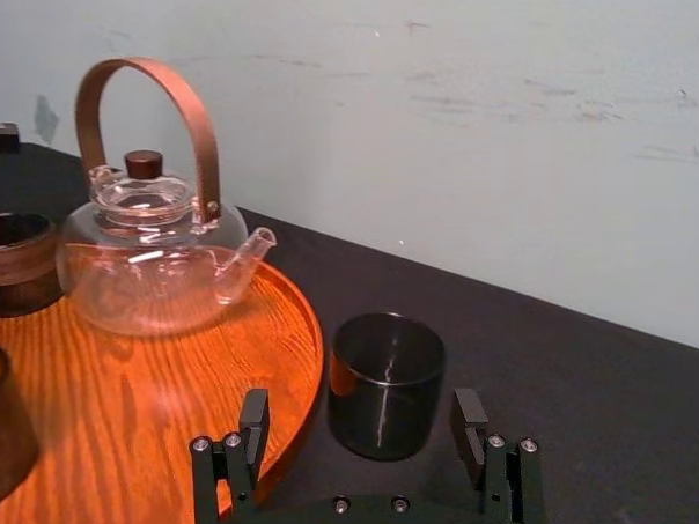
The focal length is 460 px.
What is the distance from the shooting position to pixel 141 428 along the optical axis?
10.37 inches

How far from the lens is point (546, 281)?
0.430m

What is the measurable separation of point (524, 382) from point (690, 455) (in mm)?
101

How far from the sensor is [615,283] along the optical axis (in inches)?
15.80

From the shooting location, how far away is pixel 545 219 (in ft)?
1.345

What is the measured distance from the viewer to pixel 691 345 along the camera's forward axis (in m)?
0.388

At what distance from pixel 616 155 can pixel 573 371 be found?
176 millimetres

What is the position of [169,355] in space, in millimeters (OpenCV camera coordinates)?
(-128, 67, 322)

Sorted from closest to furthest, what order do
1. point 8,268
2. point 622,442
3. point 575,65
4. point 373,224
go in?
point 622,442
point 8,268
point 575,65
point 373,224

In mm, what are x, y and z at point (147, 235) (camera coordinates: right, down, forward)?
(-140, -18, 314)

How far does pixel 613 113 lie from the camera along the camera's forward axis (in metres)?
0.356

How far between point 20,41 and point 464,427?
0.870m

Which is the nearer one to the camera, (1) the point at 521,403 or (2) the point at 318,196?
(1) the point at 521,403

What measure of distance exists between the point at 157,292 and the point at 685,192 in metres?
0.402

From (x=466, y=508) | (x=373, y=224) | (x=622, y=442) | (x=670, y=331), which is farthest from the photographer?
(x=373, y=224)

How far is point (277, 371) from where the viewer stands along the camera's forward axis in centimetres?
31.4

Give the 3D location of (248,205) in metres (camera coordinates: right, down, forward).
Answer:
(-0.130, -0.073, 0.583)

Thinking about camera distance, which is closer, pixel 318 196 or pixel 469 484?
pixel 469 484

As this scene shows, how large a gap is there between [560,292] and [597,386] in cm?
11.9

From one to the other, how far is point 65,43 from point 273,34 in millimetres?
380

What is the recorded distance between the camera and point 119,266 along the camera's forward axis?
0.309 metres

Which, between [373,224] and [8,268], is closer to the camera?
[8,268]

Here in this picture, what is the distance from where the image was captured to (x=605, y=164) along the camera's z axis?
0.372 metres
